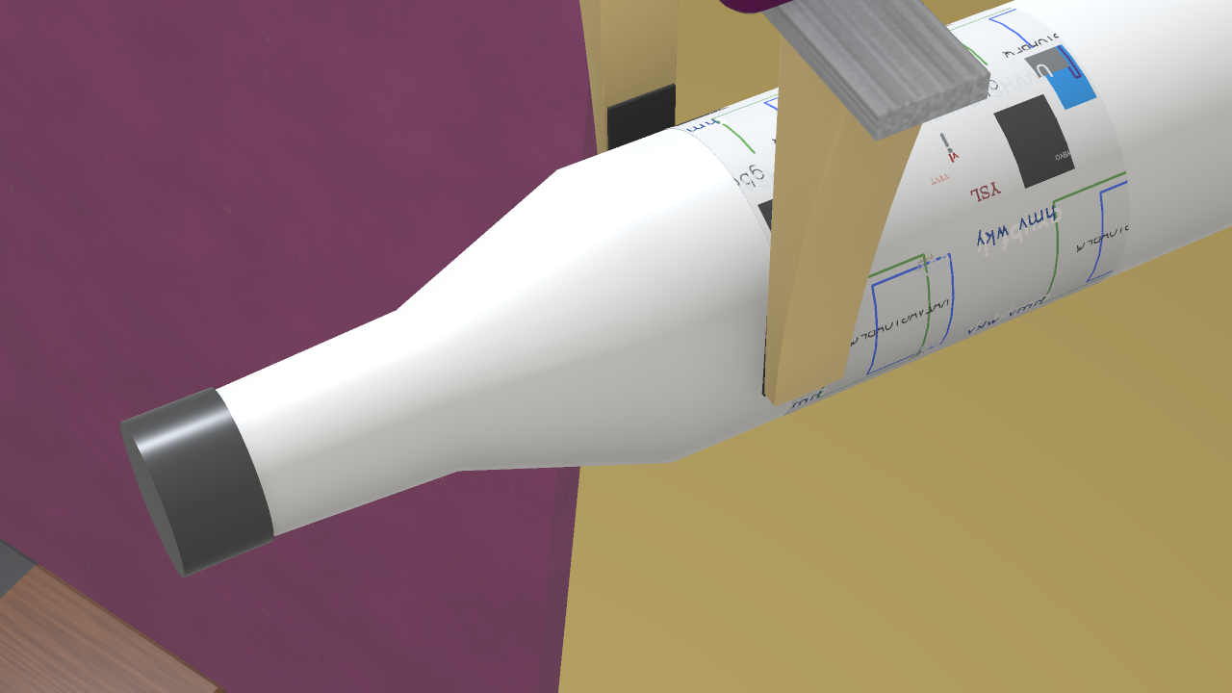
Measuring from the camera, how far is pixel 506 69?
0.80 m

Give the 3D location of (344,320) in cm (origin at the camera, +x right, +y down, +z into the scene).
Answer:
(-12.0, -1.1, 97.5)

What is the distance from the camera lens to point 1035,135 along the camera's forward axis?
0.42 m

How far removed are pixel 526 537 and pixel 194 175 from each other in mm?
219

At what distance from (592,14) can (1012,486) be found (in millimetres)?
1297

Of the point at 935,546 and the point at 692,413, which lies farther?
the point at 935,546

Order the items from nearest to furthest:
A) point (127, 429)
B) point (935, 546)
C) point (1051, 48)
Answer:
point (127, 429)
point (1051, 48)
point (935, 546)

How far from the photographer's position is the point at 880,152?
350 millimetres

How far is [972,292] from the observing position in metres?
0.42

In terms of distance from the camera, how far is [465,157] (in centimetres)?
84.5

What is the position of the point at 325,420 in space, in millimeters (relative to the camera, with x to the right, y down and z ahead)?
(-51, 13, 391)

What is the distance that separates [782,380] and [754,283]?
18 millimetres

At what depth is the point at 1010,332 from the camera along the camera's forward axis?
5.781 ft

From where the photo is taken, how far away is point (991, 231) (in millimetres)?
418

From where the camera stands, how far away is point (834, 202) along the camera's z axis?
1.174ft

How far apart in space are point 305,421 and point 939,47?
0.13 metres

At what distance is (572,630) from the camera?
61.39 inches

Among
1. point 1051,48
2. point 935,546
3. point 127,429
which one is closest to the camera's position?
point 127,429

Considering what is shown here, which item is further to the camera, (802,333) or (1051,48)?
(1051,48)

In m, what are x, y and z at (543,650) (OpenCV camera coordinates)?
(-0.035, 0.146, 1.069)

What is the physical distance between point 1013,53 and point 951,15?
1.60 metres
